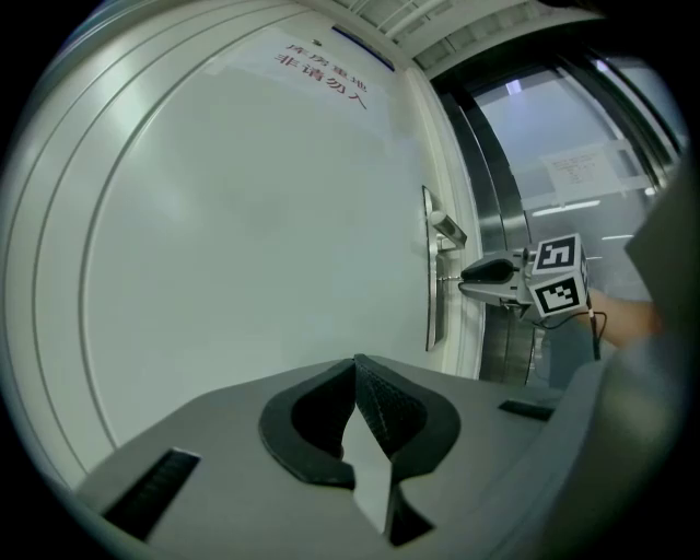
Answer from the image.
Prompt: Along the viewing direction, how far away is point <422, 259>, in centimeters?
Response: Roughly 28.0 centimeters

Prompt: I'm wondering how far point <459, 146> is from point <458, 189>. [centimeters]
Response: Roughly 53.6 centimeters

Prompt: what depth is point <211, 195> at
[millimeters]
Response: Roughly 99 millimeters

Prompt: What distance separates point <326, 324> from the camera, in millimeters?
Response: Roughly 157 millimeters

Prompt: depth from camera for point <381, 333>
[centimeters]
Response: Roughly 20.3 centimeters

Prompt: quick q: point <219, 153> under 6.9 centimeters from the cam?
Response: No

